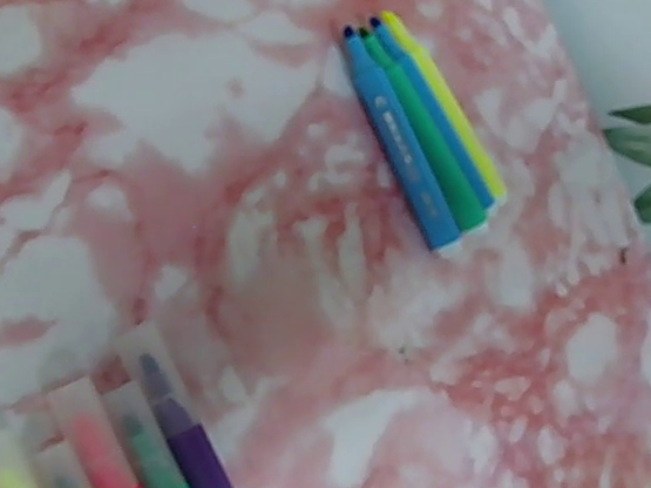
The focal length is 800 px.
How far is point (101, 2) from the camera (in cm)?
27.2
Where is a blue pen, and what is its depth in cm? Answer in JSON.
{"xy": [414, 175], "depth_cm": 38.0}
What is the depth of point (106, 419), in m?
0.217
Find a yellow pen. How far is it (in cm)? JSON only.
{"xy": [414, 49], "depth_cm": 41.0}
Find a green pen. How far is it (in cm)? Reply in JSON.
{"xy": [461, 200], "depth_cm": 40.0}
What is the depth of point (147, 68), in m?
0.281
